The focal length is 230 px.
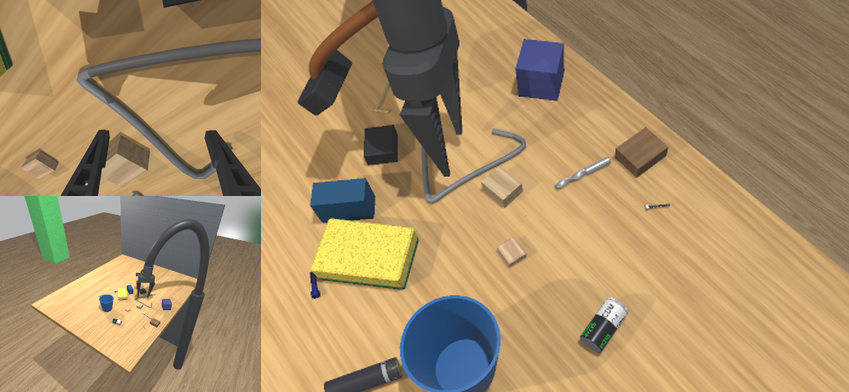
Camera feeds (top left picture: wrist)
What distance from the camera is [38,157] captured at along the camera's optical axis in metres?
0.215

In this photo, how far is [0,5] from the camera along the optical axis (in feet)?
0.441

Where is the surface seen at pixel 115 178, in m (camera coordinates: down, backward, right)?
(0.067, -0.198, -0.013)

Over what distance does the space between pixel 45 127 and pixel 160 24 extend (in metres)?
0.130

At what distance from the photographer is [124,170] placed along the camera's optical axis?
188mm

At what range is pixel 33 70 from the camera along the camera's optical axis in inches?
6.34

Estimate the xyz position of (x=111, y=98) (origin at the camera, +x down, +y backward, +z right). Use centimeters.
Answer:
(0.0, -16.0, -1.3)

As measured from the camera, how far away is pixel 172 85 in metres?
0.150

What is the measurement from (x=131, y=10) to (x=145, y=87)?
0.170ft

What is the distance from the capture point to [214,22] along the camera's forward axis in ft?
0.395

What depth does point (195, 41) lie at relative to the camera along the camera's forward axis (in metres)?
0.129

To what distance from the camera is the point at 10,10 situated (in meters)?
0.136

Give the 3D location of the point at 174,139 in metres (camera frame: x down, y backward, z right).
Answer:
(0.032, -0.183, 0.034)

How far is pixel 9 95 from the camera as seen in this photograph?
0.180m
